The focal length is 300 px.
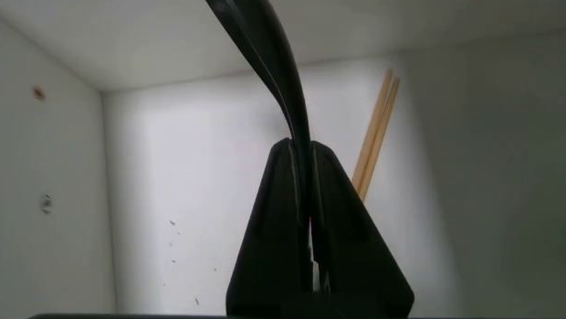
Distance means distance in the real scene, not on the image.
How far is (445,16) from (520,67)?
0.326 feet

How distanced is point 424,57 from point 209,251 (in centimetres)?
24.0

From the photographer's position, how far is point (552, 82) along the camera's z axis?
258 mm

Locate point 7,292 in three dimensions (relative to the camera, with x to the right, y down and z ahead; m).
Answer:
(-0.120, 0.058, 0.126)

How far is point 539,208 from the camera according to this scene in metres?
0.236

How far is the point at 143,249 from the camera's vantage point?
0.707 feet

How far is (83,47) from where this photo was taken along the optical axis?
17.6 cm

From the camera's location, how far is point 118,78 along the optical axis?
21.7 cm

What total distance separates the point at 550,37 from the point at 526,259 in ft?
0.645

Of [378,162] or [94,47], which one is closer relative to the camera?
[94,47]

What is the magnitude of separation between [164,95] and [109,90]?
0.139 feet

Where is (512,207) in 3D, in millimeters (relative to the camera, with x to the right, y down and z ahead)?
(183, 38, 236)

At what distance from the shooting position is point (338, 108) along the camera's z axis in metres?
0.246

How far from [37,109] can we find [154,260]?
12.2cm

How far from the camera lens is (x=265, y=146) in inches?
9.23

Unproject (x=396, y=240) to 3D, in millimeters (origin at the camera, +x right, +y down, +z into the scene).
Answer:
(86, 61, 225)

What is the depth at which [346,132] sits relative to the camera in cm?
24.1

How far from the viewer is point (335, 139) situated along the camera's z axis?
239 mm

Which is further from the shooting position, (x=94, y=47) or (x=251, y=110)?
(x=251, y=110)

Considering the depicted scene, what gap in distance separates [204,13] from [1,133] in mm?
118
